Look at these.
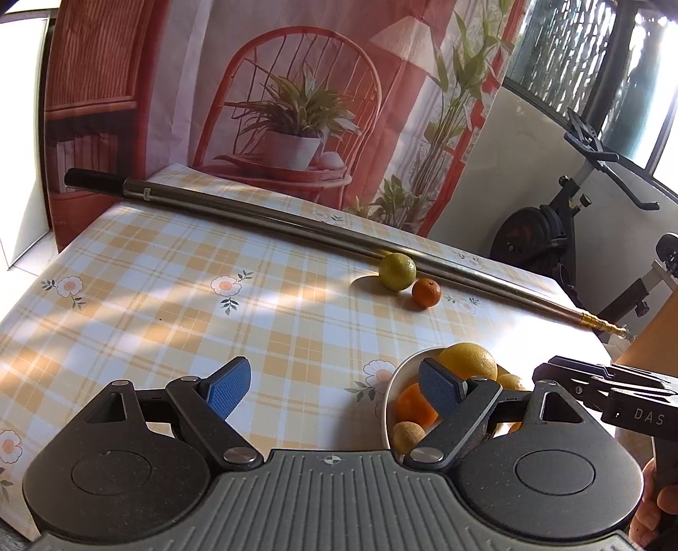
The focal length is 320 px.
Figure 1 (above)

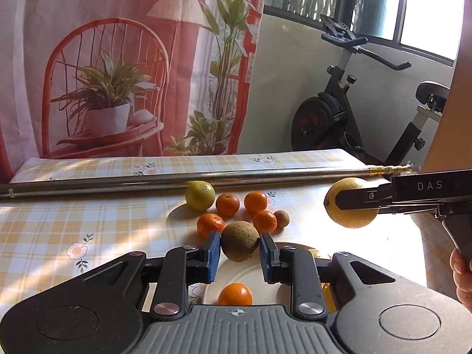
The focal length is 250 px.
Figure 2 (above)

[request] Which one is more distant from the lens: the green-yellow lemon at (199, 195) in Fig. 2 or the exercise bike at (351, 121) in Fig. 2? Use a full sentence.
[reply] Of the green-yellow lemon at (199, 195) in Fig. 2 and the exercise bike at (351, 121) in Fig. 2, the one sitting further away is the exercise bike.
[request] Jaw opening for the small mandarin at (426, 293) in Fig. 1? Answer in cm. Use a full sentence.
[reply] A grasp on the small mandarin at (426, 293) in Fig. 1 requires a jaw opening of about 3.9 centimetres.
